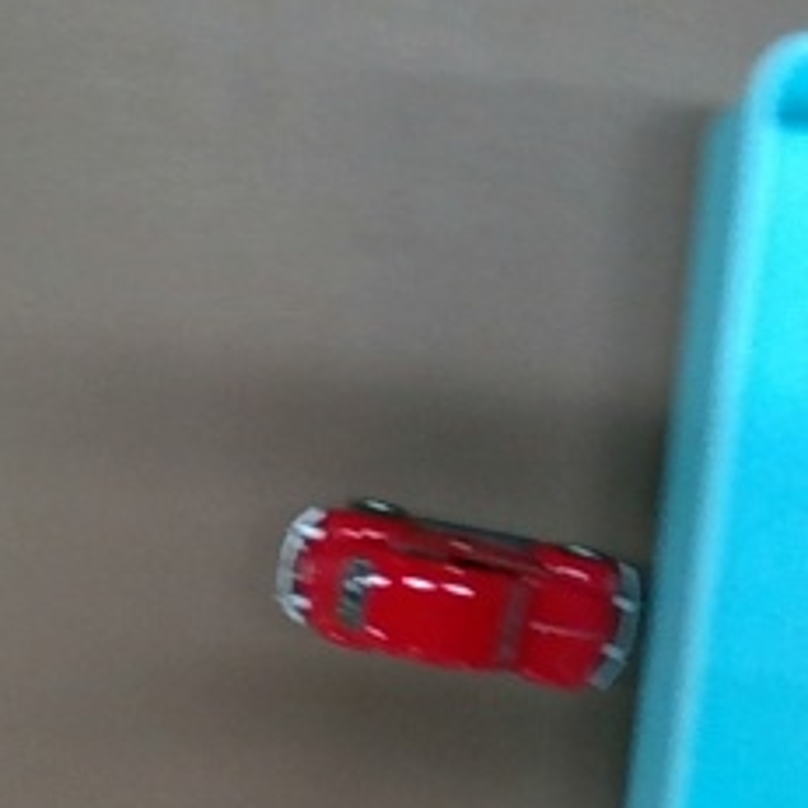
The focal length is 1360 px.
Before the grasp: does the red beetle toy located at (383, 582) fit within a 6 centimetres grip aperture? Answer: yes
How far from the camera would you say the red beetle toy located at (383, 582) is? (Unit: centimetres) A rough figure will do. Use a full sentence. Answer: In camera coordinates, the red beetle toy located at (383, 582) has a depth of 42 centimetres.
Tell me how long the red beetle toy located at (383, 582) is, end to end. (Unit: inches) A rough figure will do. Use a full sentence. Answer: From one end to the other, the red beetle toy located at (383, 582) is roughly 5 inches.
